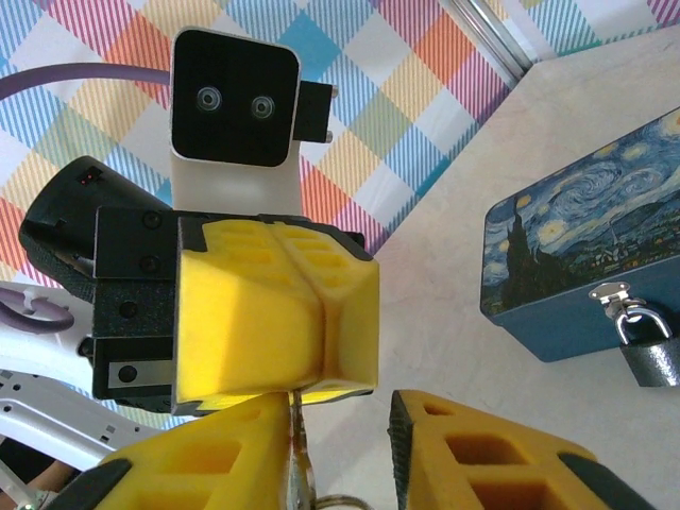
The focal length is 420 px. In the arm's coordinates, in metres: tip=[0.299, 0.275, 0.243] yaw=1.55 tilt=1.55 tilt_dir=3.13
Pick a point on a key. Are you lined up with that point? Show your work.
Key: at (296, 442)
Spot straight below the gripper: (341, 413)
Error right in the picture ≈ -0.006 m
Error up in the picture ≈ -0.009 m
Picture right, in the arm's axes = (cos(yaw), sin(yaw)) = (cos(1.55), sin(1.55)) = (0.021, 1.000)
Picture up, in the arm's axes = (-sin(yaw), cos(yaw)) = (-1.000, 0.021)
Move = error right * picture right + error up * picture up = -0.006 * (0.021, 1.000) + (-0.009) * (-1.000, 0.021) = (0.009, -0.006) m
New position = tip + move = (0.299, 0.275) + (0.009, -0.006) = (0.308, 0.269) m
Length of the move = sqrt(0.009^2 + (-0.006)^2) = 0.011 m
Lined up (within 0.02 m)? 0.011 < 0.02, so yes
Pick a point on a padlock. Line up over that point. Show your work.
Padlock: at (648, 352)
Spot straight below the gripper: (341, 413)
Error right in the picture ≈ 0.064 m
Error up in the picture ≈ 0.129 m
Picture right, in the arm's axes = (cos(yaw), sin(yaw)) = (cos(1.55), sin(1.55)) = (0.021, 1.000)
Picture up, in the arm's axes = (-sin(yaw), cos(yaw)) = (-1.000, 0.021)
Move = error right * picture right + error up * picture up = 0.064 * (0.021, 1.000) + 0.129 * (-1.000, 0.021) = (-0.128, 0.067) m
New position = tip + move = (0.299, 0.275) + (-0.128, 0.067) = (0.171, 0.342) m
Length of the move = sqrt((-0.128)^2 + 0.067^2) = 0.144 m
Lined up already (within 0.02 m)? 0.144 >= 0.02, so no
